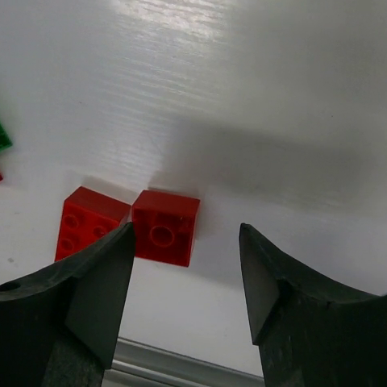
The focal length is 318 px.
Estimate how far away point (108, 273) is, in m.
0.108
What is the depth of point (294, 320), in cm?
6.4
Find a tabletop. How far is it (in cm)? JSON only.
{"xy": [296, 97], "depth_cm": 14.2}
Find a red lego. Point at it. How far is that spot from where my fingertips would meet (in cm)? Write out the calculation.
Where the fingertips would meet: at (185, 231), depth: about 14.9 cm
Red lego: at (165, 237), depth: about 16.2 cm
Forward = object depth - fingertip depth = 16.2 - 14.9 = 1.3 cm
Right of the fingertips: about -1.1 cm
Down from the fingertips: about 0.5 cm
Total distance = sqrt(forward^2 + right^2 + down^2) = sqrt(1.3^2 + (-1.1)^2 + 0.5^2) = 1.8 cm
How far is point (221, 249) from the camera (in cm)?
18.4
